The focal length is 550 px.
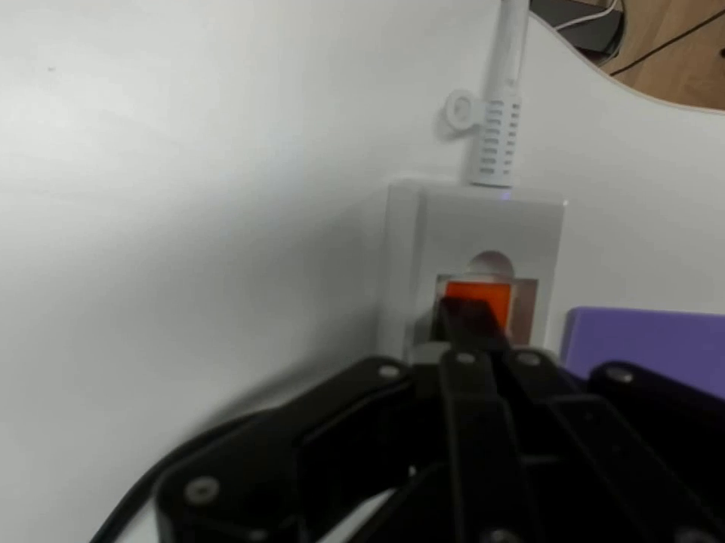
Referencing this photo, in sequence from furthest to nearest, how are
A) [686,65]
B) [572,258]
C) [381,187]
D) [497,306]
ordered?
[686,65]
[572,258]
[381,187]
[497,306]

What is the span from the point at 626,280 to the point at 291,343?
0.137 meters

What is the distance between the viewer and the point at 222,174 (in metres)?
0.187

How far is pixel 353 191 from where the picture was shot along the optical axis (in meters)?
0.197

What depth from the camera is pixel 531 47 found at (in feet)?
0.639

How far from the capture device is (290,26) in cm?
18.1

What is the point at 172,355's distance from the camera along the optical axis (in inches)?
7.81

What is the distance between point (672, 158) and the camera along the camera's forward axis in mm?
216

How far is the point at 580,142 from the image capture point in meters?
0.207

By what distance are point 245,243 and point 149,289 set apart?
0.037 metres

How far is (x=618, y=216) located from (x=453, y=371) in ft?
0.434

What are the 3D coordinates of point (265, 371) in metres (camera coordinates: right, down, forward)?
(-0.036, 0.037, 0.206)

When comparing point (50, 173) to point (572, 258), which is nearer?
point (50, 173)

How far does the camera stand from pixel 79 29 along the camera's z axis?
17.1 cm

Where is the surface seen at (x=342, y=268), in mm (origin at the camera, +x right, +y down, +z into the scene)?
(-7, -1, 202)

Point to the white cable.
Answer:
(511, 60)

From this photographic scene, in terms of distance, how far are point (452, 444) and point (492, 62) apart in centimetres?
14.5

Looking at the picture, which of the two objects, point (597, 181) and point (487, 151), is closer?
point (487, 151)
